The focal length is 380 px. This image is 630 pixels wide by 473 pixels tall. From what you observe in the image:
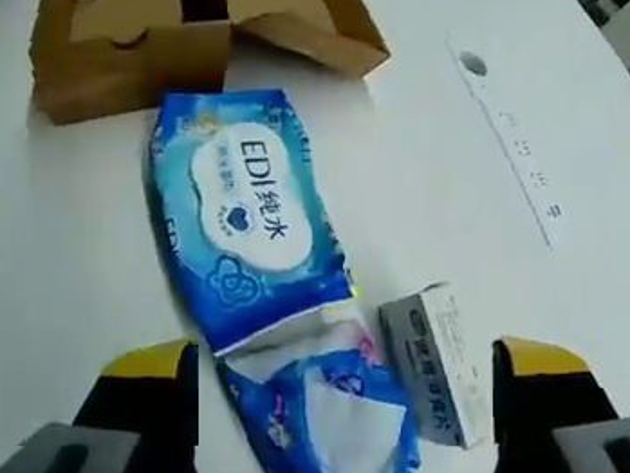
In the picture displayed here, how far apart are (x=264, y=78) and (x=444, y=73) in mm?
217

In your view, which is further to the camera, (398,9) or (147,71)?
(398,9)

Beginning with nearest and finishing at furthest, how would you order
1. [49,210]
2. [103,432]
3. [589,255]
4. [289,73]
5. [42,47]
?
[103,432]
[42,47]
[49,210]
[289,73]
[589,255]

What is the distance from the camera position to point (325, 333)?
9.83 inches

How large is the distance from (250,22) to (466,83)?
0.953ft

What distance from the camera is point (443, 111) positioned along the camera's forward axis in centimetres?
37.6

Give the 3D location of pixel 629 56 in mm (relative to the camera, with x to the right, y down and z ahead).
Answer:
(2311, -1231, 1843)

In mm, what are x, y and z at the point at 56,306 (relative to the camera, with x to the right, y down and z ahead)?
(-189, 58, 230)

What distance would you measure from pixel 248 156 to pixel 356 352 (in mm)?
151

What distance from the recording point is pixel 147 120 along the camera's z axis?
289 mm

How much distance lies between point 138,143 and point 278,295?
0.171 metres

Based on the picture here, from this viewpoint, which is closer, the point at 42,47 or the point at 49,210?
the point at 42,47

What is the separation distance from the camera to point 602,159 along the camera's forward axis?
0.442 metres

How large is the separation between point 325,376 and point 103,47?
256 mm

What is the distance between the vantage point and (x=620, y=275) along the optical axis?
14.94 inches

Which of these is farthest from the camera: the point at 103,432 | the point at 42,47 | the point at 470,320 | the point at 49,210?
the point at 470,320

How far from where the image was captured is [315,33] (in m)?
0.257

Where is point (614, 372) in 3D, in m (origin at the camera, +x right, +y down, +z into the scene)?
(0.349, 0.183, 0.332)

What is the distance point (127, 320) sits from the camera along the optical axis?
0.244 metres

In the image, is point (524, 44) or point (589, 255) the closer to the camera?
point (589, 255)

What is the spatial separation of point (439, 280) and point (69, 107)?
13.41 inches

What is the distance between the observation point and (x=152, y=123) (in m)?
0.290

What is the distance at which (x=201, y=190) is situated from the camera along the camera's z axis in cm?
23.8
